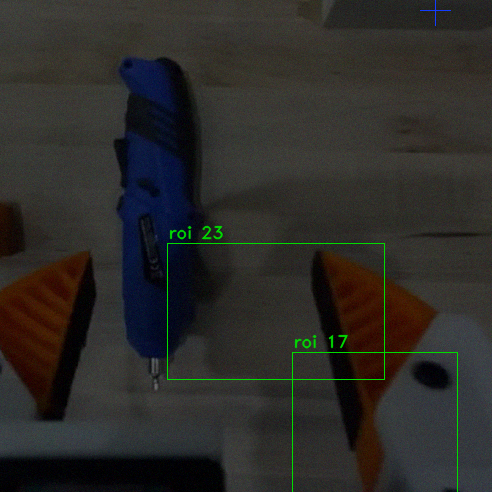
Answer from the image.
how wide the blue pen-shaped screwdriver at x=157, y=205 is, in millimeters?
approx. 55 mm

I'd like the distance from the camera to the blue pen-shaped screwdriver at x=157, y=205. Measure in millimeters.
approx. 327 mm

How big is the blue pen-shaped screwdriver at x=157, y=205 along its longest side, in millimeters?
approx. 219 mm

